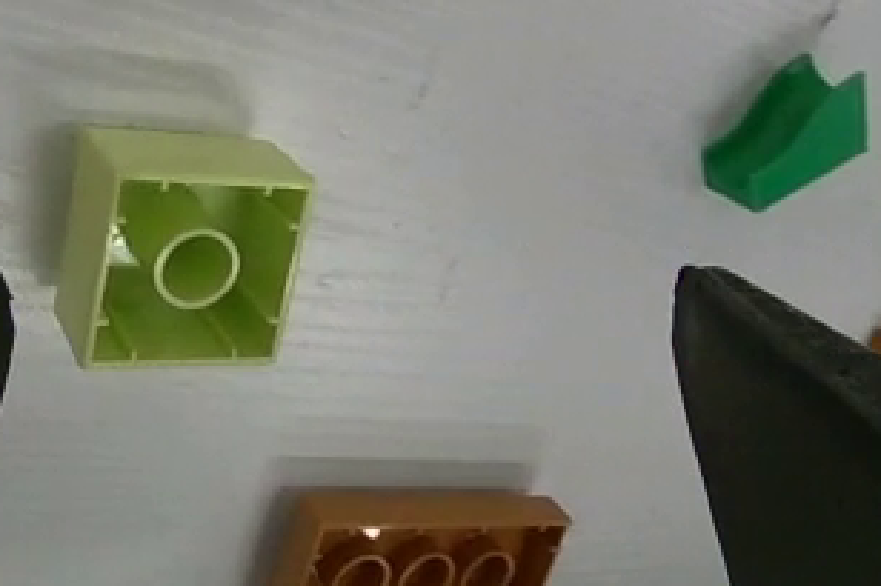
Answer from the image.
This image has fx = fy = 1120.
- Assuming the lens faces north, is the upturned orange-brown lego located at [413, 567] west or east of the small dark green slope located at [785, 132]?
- west
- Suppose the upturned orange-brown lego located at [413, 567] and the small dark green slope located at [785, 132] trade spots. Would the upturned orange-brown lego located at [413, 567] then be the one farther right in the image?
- yes
